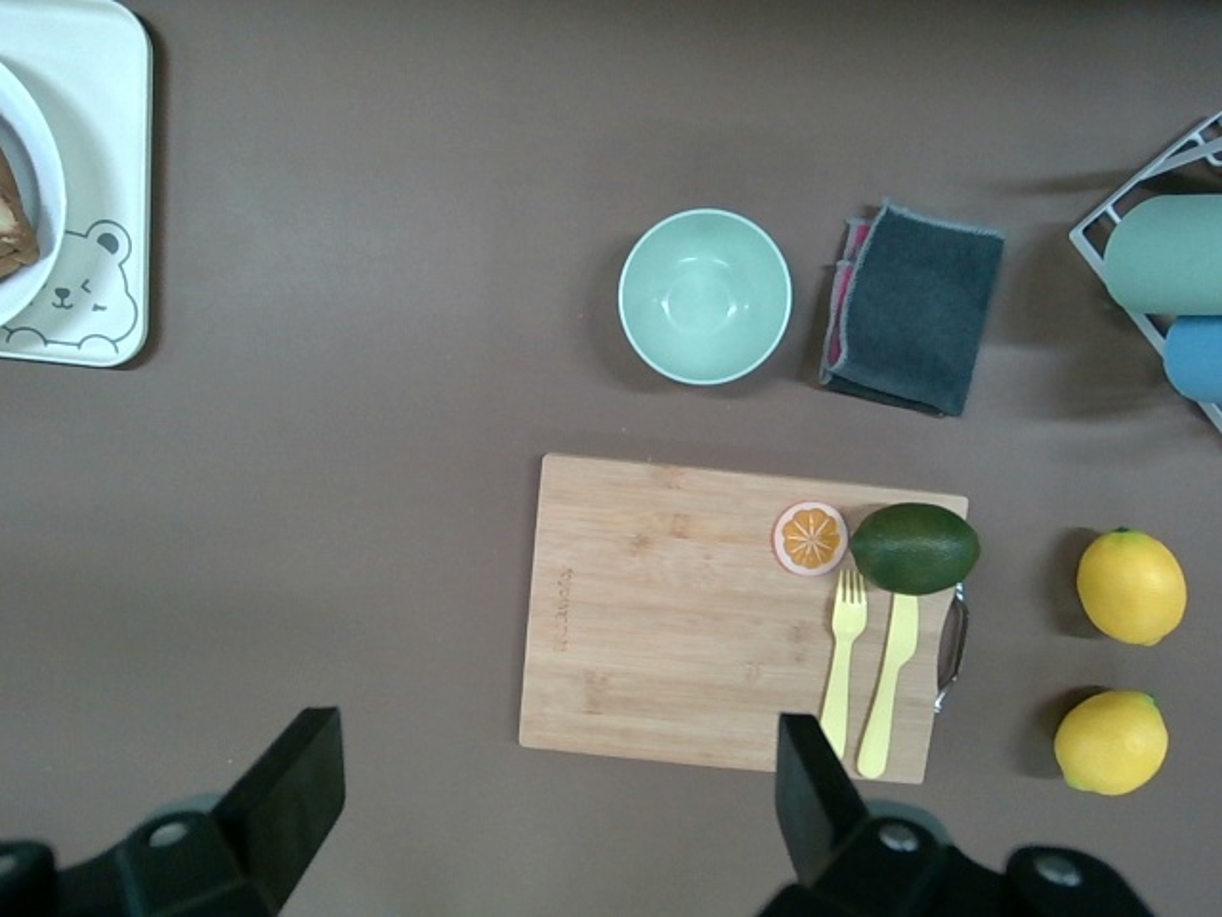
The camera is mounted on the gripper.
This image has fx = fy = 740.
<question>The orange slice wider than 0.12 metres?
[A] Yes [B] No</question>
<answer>B</answer>
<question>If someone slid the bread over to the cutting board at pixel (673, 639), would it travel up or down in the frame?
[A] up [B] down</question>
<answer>B</answer>
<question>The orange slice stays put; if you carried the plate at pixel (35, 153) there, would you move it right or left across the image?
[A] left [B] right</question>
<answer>B</answer>
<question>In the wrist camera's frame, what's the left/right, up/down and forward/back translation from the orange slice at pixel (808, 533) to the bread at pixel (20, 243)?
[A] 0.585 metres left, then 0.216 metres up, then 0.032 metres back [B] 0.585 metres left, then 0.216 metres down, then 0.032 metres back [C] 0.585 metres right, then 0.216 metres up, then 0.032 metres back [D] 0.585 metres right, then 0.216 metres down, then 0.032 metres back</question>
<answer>A</answer>
